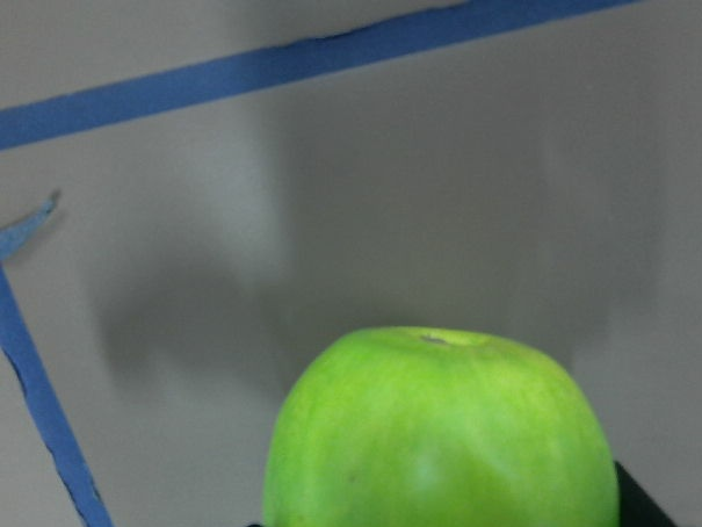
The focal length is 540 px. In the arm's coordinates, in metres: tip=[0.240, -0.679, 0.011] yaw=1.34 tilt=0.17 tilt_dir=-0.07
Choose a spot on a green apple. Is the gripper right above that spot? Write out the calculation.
Green apple: at (424, 441)
Going straight down, the gripper lands at: (412, 453)
Gap right in the image: about -0.001 m
Gap up in the image: about 0.029 m
Image right, in the arm's axes = (cos(yaw), sin(yaw)) = (cos(1.34), sin(1.34)) = (0.229, 0.973)
Image up, in the arm's axes = (-sin(yaw), cos(yaw)) = (-0.973, 0.229)
Move = gap right * image right + gap up * image up = -0.001 * (0.229, 0.973) + 0.029 * (-0.973, 0.229) = (-0.028, 0.006) m
Target = tip + move = (0.240, -0.679) + (-0.028, 0.006) = (0.212, -0.673) m
Distance to move = sqrt((-0.028)^2 + 0.006^2) = 0.029 m
Lined up (within 0.02 m)? 0.029 >= 0.02, so no
